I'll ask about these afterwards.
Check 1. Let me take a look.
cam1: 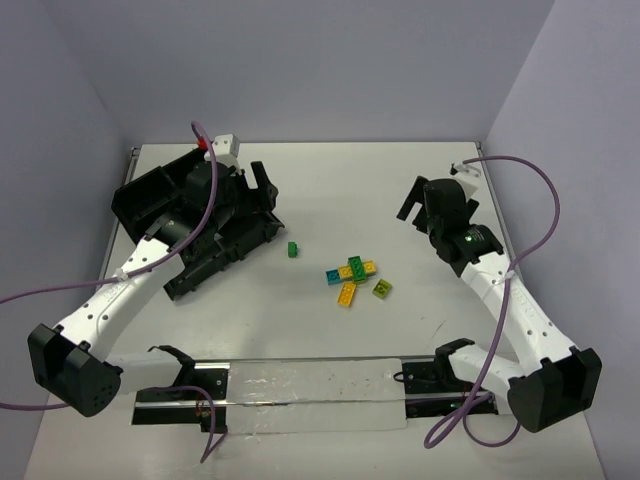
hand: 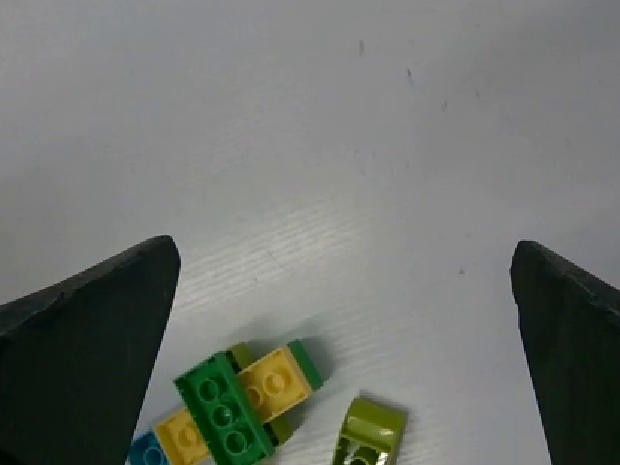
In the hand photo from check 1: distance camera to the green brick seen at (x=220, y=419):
34.9cm
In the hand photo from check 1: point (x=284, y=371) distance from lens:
34.5cm
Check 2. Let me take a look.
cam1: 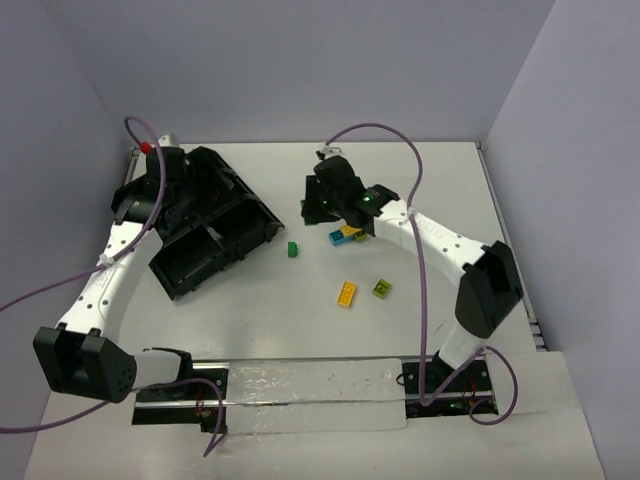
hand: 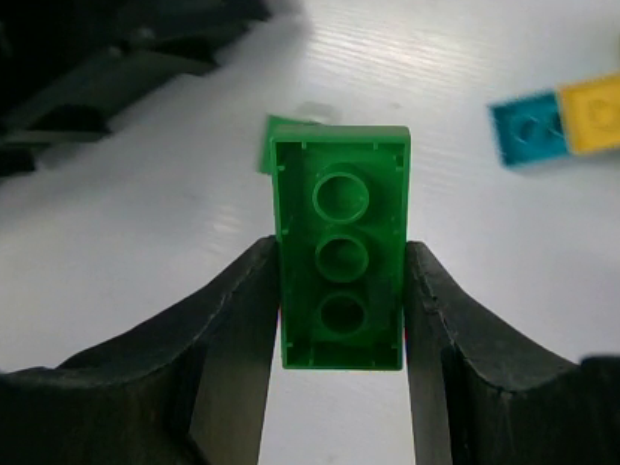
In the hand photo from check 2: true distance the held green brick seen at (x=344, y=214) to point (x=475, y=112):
18.3cm
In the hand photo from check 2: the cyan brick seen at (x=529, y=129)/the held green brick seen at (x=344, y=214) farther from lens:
The cyan brick
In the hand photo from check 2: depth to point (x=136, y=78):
32.4cm
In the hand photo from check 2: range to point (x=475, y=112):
29.5cm
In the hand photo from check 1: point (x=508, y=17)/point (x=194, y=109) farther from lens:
Point (x=194, y=109)
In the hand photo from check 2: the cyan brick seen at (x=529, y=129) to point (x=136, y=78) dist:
20.9cm
